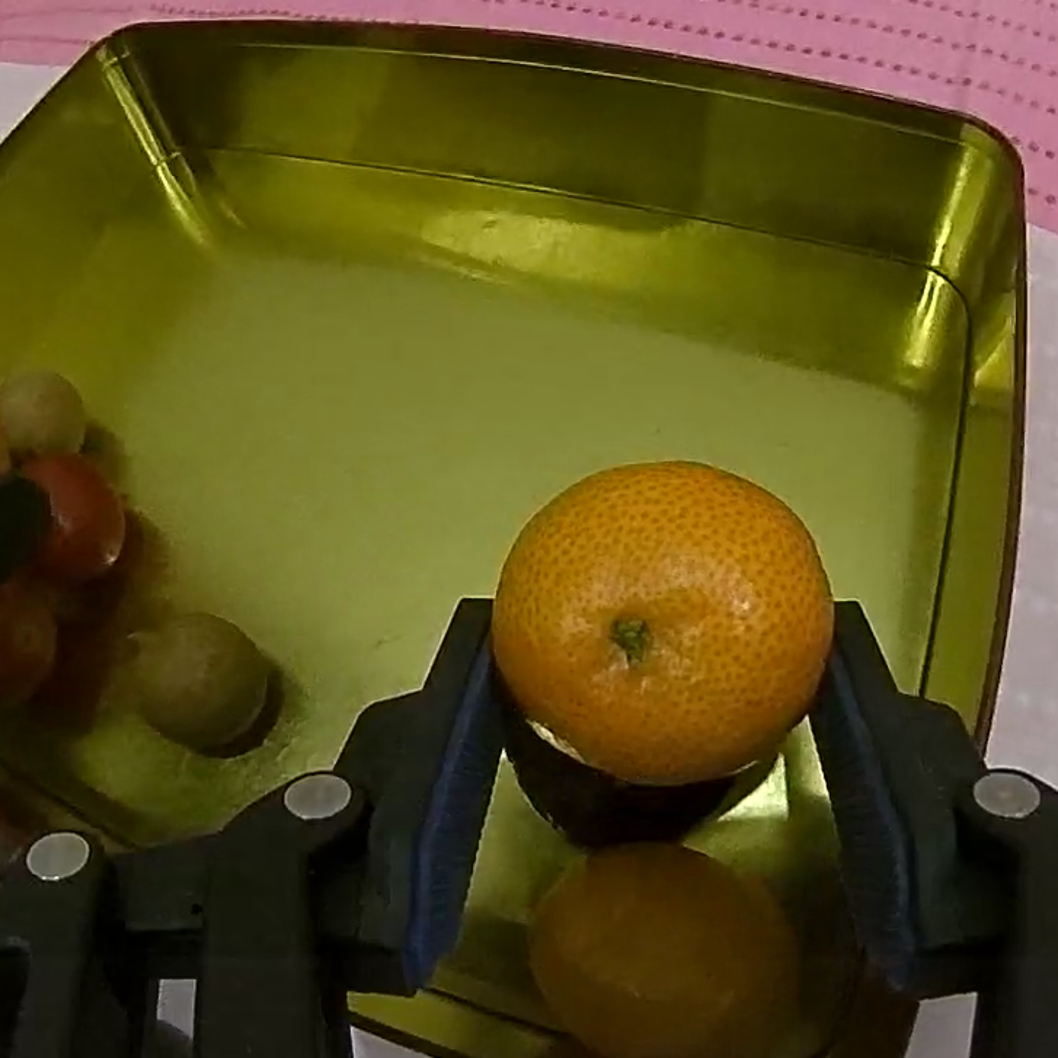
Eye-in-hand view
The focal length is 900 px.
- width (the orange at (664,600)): 4 centimetres
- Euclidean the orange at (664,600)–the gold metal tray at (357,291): 14 centimetres
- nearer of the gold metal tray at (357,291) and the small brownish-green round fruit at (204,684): the small brownish-green round fruit
